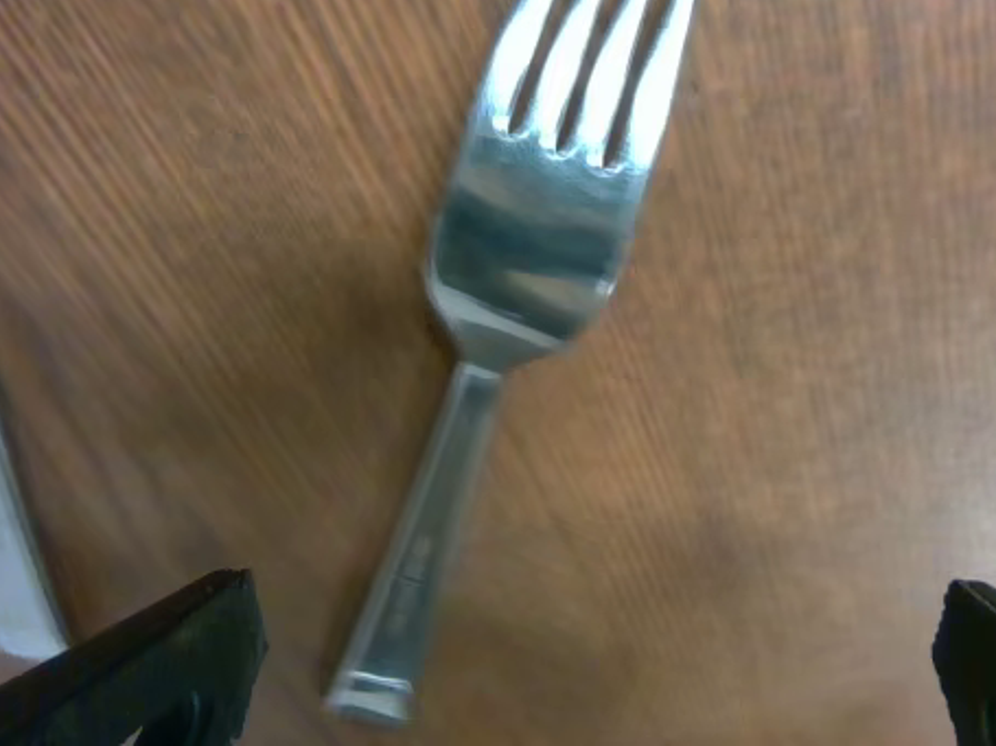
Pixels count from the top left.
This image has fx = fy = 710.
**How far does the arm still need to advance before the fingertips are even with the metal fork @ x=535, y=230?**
0.037 m

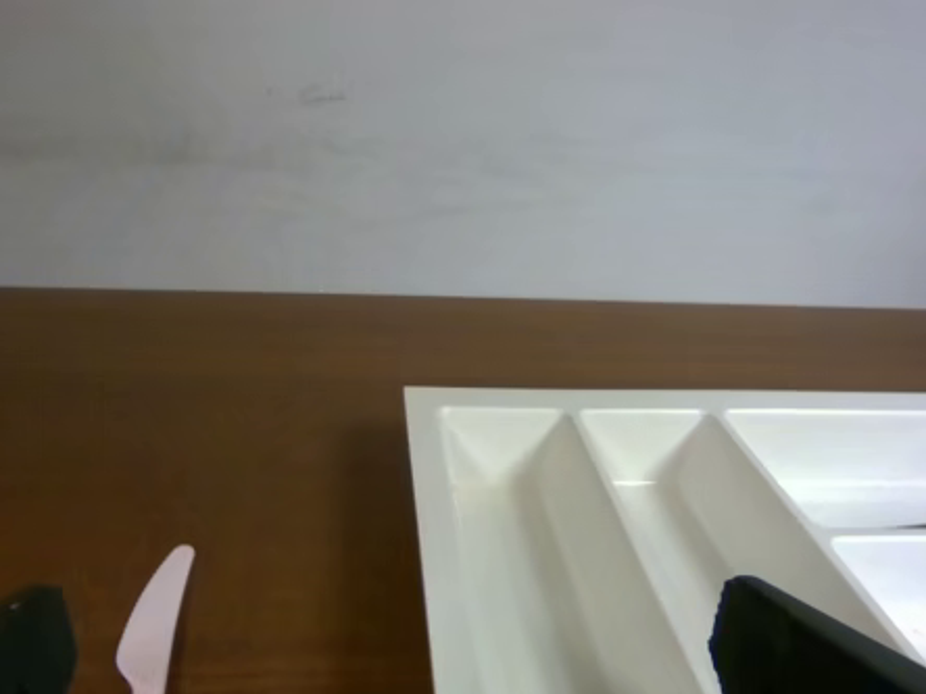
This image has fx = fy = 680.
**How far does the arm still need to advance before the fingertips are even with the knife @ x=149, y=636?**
0.135 m

